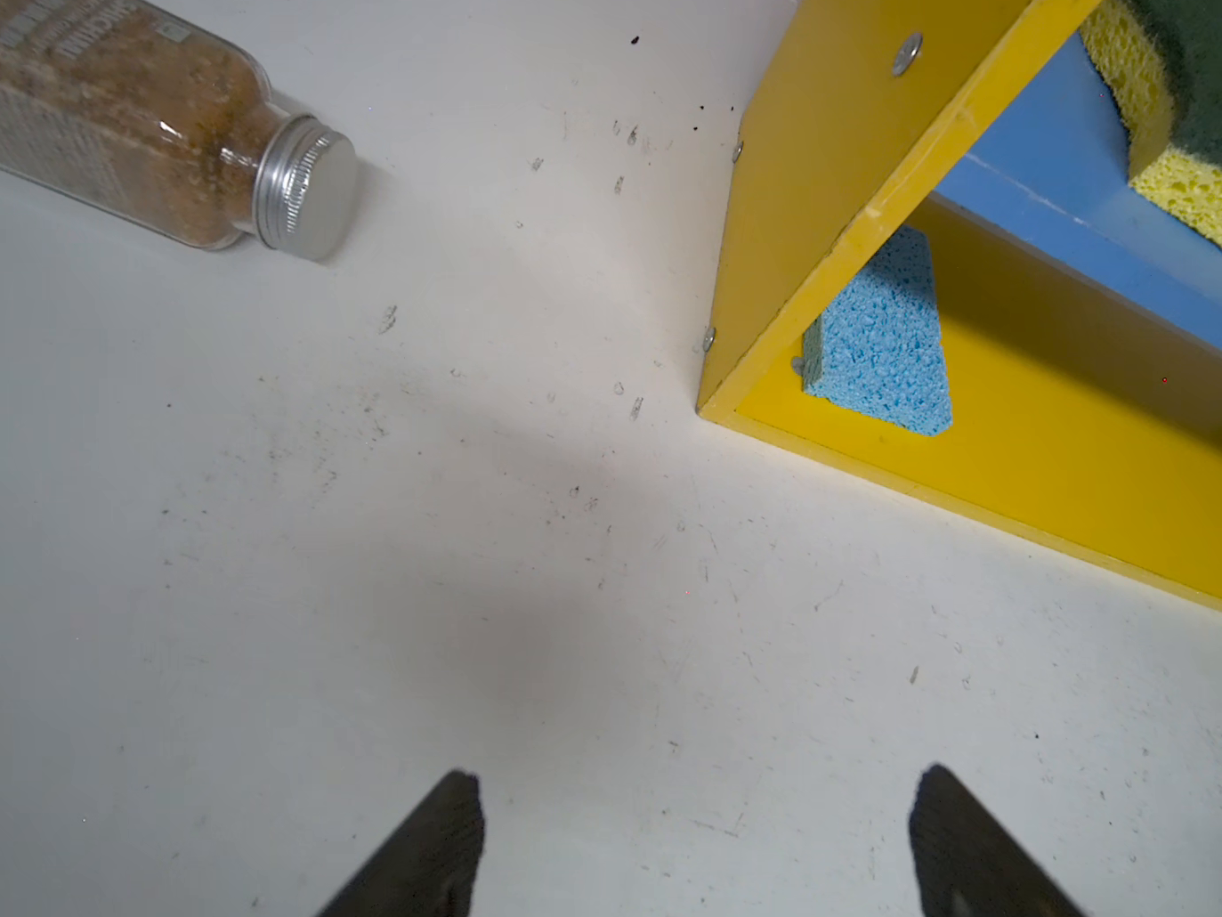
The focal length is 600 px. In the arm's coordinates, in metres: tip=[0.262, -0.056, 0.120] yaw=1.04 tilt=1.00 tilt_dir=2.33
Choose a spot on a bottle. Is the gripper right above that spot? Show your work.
Bottle: pixel (12, 57)
Going straight down, the gripper lands at: (542, 792)
Error right in the picture ≈ -0.168 m
Error up in the picture ≈ 0.164 m
Picture right, in the arm's axes = (cos(yaw), sin(yaw)) = (cos(1.04), sin(1.04)) = (0.506, 0.862)
Picture up, in the arm's axes = (-sin(yaw), cos(yaw)) = (-0.862, 0.506)
Move = error right * picture right + error up * picture up = -0.168 * (0.506, 0.862) + 0.164 * (-0.862, 0.506) = (-0.226, -0.062) m
New position = tip + move = (0.262, -0.056) + (-0.226, -0.062) = (0.036, -0.118) m
Distance to move = sqrt((-0.226)^2 + (-0.062)^2) = 0.234 m
Lined up (within 0.02 m)? 0.234 >= 0.02, so no
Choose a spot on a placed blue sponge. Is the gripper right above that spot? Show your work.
Placed blue sponge: pixel (871, 343)
Going straight down, the gripper lands at: (542, 792)
Error right in the picture ≈ 0.131 m
Error up in the picture ≈ 0.176 m
Picture right, in the arm's axes = (cos(yaw), sin(yaw)) = (cos(1.04), sin(1.04)) = (0.506, 0.862)
Picture up, in the arm's axes = (-sin(yaw), cos(yaw)) = (-0.862, 0.506)
Move = error right * picture right + error up * picture up = 0.131 * (0.506, 0.862) + 0.176 * (-0.862, 0.506) = (-0.085, 0.202) m
New position = tip + move = (0.262, -0.056) + (-0.085, 0.202) = (0.177, 0.146) m
Distance to move = sqrt((-0.085)^2 + 0.202^2) = 0.219 m
Lined up (within 0.02 m)? 0.219 >= 0.02, so no
